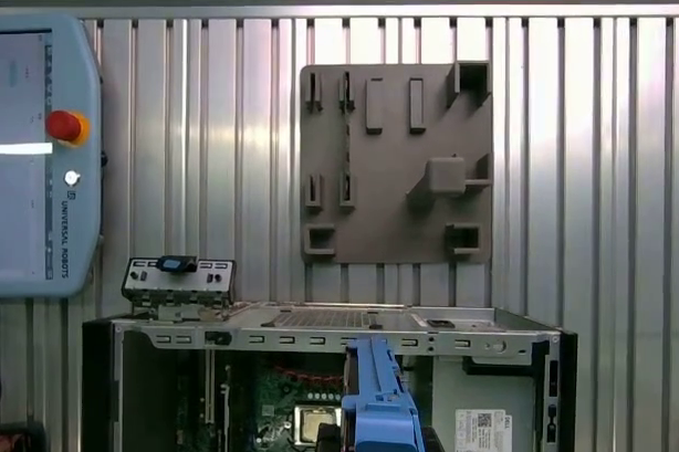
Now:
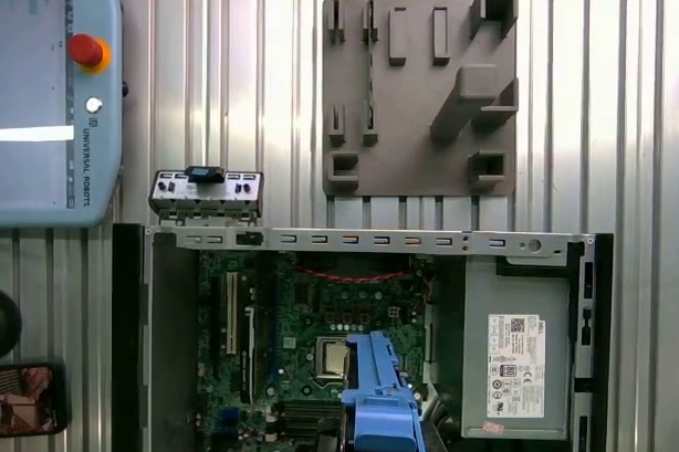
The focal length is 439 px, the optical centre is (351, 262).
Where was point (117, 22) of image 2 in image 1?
[96, 95]
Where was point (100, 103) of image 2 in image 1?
[78, 175]
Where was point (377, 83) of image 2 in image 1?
[354, 153]
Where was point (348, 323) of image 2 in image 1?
[326, 392]
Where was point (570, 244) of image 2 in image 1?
[534, 344]
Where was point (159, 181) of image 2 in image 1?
[132, 271]
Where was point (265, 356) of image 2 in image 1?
[242, 430]
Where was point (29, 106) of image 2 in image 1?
[8, 177]
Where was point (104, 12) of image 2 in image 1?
[83, 86]
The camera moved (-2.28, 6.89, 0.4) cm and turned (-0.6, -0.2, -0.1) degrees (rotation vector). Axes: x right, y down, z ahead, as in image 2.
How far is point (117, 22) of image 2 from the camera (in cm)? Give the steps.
Same point in image 1: (96, 95)
Lens distortion: small
Corrected for the turn = (96, 95) rotated by (0.6, 0.2, 0.1) degrees = (97, 90)
Shift in y = 90 − 22 = 68 px
Pixels from centre = 90 − 262 = -172 px
Depth = (focal length × move down − pixels from centre × move ahead) / shift = (439 × 6.89 − (-172) × 0.4) / 68 = (3024.71 − (-68.8)) / 68 = 3093.51 / 68 = 45.5 cm
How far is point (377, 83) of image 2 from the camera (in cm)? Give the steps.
Same point in image 1: (354, 153)
Lens distortion: small
Corrected for the turn = (354, 153) rotated by (0.6, 0.2, 0.1) degrees = (356, 148)
Shift in y = 148 − 83 = 65 px
Pixels from centre = 148 − 262 = -114 px
Depth = (focal length × move down − pixels from centre × move ahead) / shift = (439 × 6.89 − (-114) × 0.4) / 65 = (3024.71 − (-45.6)) / 65 = 3070.31 / 65 = 47.2 cm
